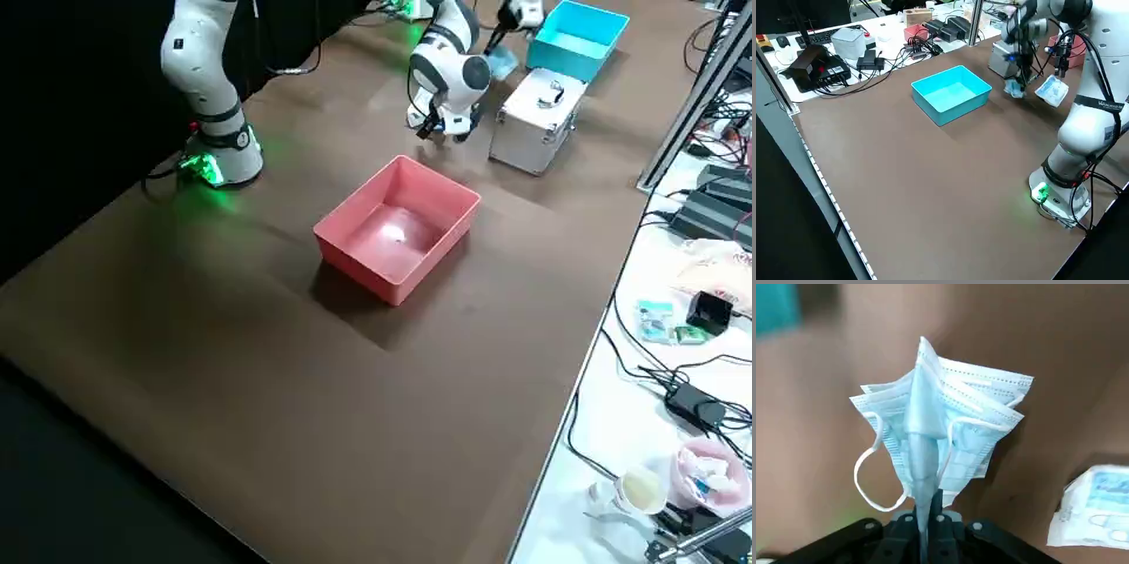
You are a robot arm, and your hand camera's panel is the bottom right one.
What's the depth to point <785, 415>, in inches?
10 inches.
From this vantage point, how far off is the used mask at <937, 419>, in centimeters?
About 13 centimeters from the camera.
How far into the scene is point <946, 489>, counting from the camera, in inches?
7 inches.
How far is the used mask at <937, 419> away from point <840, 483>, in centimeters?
Looks like 23 centimeters.
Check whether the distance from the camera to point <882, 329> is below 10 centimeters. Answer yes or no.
No.
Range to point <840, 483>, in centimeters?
Maybe 29 centimeters.
